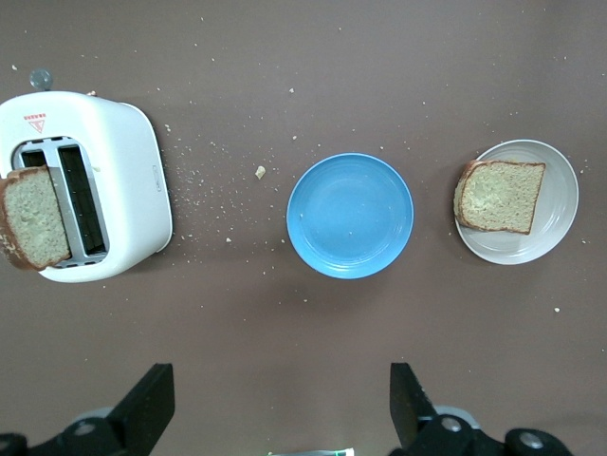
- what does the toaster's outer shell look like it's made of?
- Smooth plastic, by the look of it.
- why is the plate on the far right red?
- It's white, not red.
- how far is it the surface at [421, 322] to the toaster at [133, 190]
- 498 mm
- quick check: the toaster at [133, 190] or the surface at [132, 380] closer to cam?
- the toaster at [133, 190]
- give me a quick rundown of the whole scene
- A white toaster sits on the left of a brown surface with a slice of bread at its slots. There's an empty blue plate in the middle and a white plate with a slice of bread on the right. Crumbs are scattered around, and two dark gripper parts show at the bottom edge.
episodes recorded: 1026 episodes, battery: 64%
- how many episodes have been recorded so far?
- 1026 episodes have been recorded so far.
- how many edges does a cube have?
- 12 edges
